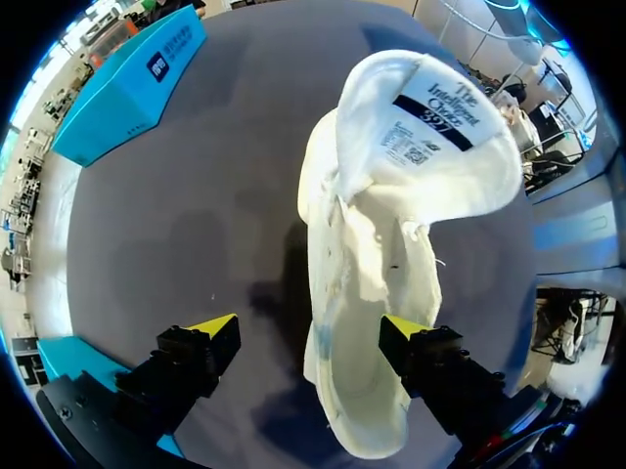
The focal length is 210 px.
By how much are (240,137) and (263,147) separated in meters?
0.039

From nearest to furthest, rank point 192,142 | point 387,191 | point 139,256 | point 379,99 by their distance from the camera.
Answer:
point 379,99
point 387,191
point 139,256
point 192,142

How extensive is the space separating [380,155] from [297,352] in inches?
7.50

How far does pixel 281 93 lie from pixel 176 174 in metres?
0.184

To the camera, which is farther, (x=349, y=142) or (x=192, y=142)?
(x=192, y=142)

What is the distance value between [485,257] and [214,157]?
0.371 m

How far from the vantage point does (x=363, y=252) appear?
18.6 cm

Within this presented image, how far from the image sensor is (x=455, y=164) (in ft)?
0.225

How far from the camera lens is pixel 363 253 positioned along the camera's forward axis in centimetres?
18.6

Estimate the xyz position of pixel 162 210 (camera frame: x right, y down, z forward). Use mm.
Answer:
(-193, -38, 217)

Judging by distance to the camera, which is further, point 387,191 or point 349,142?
point 387,191

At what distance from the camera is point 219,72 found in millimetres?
256

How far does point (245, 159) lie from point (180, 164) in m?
0.100

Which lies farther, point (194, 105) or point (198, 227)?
point (194, 105)

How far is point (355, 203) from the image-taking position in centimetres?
18.9

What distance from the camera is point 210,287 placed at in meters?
0.201

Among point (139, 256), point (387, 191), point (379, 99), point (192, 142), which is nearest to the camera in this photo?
point (379, 99)

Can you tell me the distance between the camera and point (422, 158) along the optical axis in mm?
81

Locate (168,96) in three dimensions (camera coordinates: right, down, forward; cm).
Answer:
(-26.9, -27.1, 24.8)

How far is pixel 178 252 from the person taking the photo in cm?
20.8

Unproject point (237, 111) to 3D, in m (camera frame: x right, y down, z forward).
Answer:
(-0.104, -0.179, 0.236)

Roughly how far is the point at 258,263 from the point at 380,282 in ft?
0.395

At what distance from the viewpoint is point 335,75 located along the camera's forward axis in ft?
0.801
